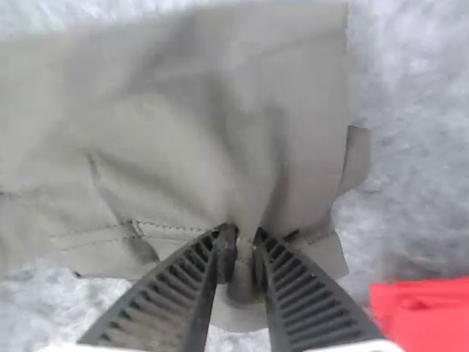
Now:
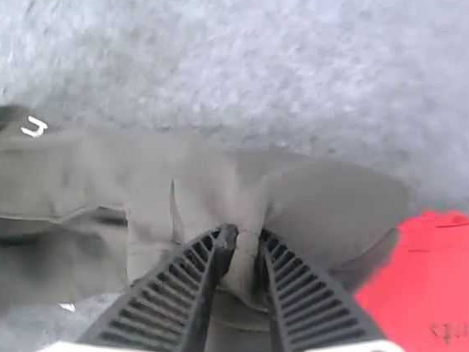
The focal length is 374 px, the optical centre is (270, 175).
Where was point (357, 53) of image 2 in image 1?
out of view
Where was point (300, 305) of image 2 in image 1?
on the gripper
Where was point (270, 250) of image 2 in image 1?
on the gripper
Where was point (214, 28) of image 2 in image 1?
out of view
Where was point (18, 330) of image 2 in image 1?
out of view
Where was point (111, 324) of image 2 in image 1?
on the gripper
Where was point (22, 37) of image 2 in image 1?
out of view
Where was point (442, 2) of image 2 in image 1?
out of view
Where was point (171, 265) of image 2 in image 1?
on the gripper
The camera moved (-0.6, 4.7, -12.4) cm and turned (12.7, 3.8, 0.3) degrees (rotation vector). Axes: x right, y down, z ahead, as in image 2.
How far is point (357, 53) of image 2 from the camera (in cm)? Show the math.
Same point in image 1: out of view, so can't triangulate
Depth: about 32.8 cm
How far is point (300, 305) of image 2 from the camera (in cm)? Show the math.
Same point in image 1: it moves with the camera, so can't triangulate
Depth: about 7.0 cm
